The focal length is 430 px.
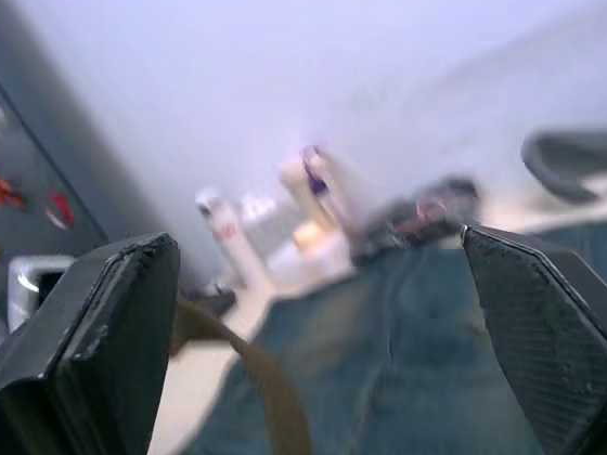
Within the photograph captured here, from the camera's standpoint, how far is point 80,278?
0.071 metres

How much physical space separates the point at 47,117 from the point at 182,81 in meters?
0.294

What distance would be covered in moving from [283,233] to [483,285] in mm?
758

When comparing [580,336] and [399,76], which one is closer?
[580,336]

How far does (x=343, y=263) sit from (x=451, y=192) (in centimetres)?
21.1

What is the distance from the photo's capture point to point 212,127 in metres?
0.844

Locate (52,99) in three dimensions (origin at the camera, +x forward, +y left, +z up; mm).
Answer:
(882, 526, 269)

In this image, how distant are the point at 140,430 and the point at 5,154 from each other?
98.1 centimetres

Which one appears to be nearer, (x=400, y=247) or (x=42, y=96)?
(x=400, y=247)

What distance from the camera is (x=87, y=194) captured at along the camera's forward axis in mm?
879

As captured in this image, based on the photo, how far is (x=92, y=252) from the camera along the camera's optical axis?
0.080 m

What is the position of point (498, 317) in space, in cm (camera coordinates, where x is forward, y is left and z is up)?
(9.1, -4.2, -1.9)

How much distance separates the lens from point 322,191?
76.9cm

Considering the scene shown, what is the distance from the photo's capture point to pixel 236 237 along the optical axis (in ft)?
2.821

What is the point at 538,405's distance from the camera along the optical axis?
0.249 ft

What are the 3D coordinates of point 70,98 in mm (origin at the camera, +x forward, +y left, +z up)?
(930, 513, 286)

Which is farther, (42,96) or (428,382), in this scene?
(42,96)

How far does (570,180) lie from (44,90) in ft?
3.172

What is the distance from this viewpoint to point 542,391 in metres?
0.075

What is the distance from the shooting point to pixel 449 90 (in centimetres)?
64.9

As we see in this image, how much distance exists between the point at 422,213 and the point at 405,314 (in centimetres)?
24.0

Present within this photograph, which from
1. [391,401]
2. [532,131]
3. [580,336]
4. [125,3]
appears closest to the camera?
[580,336]

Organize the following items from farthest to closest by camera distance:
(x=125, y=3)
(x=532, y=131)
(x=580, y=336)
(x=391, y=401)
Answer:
(x=125, y=3) > (x=532, y=131) > (x=391, y=401) > (x=580, y=336)
